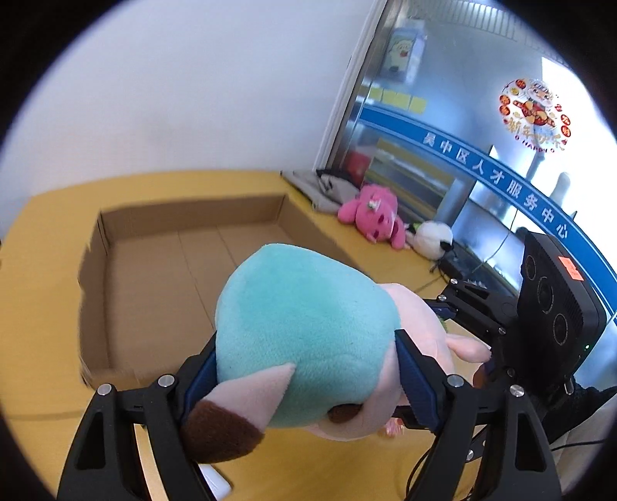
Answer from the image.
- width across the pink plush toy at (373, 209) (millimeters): 199
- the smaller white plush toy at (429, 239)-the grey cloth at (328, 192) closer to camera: smaller white plush toy
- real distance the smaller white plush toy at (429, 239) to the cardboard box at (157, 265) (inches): 28.7
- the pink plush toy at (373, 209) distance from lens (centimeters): 64.8
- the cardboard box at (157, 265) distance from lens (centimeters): 36.9
